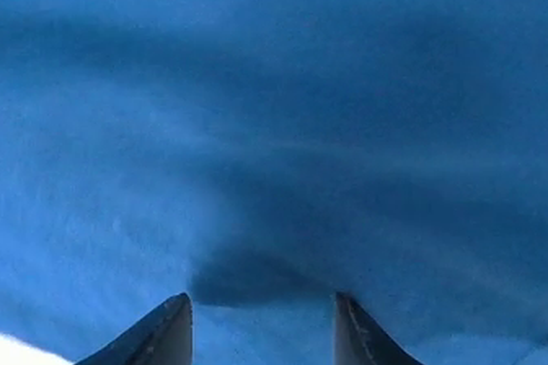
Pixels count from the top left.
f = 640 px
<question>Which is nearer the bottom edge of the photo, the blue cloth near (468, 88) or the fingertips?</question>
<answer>the fingertips</answer>
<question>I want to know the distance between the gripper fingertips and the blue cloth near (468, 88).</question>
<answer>70 mm</answer>
